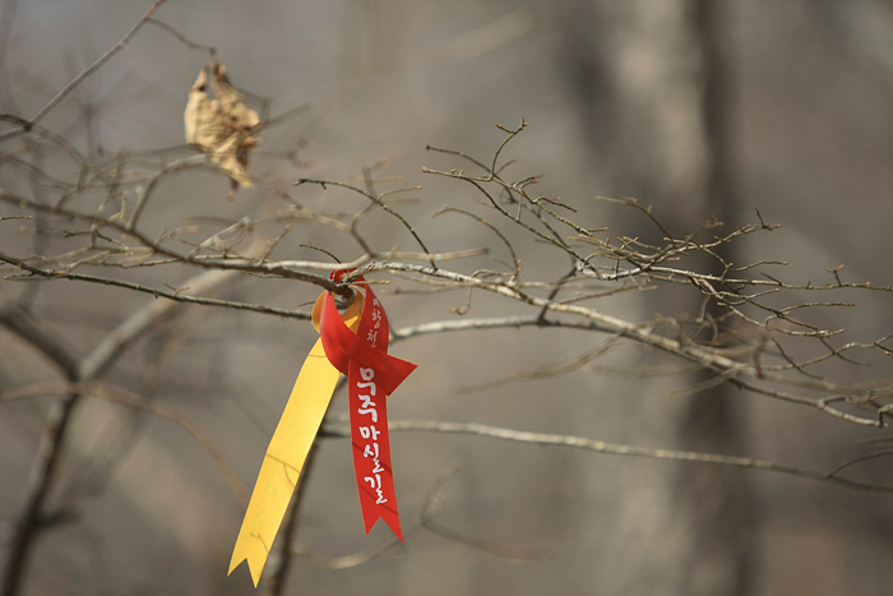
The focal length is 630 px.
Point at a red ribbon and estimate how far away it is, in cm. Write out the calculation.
Position in the image: (368, 401)
Endpoints: (360, 278), (401, 539)
Apparent size = √((401 − 360)² + (539 − 278)²) = 264 px
True size ≈ 19.0 cm
Distance = focal length × true size / apparent size = 630 × 19.0 / 264 = 45.3 cm
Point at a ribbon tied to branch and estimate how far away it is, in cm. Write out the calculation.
Position in the image: (306, 415)
Endpoints: (255, 586), (378, 300)
Apparent size = √((378 − 255)² + (586 − 300)²) = 311 px
True size ≈ 22.3 cm
Distance = focal length × true size / apparent size = 630 × 22.3 / 311 = 45.2 cm
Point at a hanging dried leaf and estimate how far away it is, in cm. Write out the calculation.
Position in the image: (221, 124)
Endpoints: (203, 69), (241, 185)
Apparent size = √((241 − 203)² + (185 − 69)²) = 122 px
True size ≈ 11.0 cm
Distance = focal length × true size / apparent size = 630 × 11.0 / 122 = 56.8 cm
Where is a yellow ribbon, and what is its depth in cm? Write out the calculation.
Position in the image: (288, 451)
Endpoints: (227, 573), (357, 292)
Apparent size = √((357 − 227)² + (573 − 292)²) = 310 px
True size ≈ 22.0 cm
Distance = focal length × true size / apparent size = 630 × 22.0 / 310 = 44.7 cm
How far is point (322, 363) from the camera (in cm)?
45.8
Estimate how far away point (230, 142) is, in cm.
56.3
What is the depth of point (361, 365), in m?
0.450
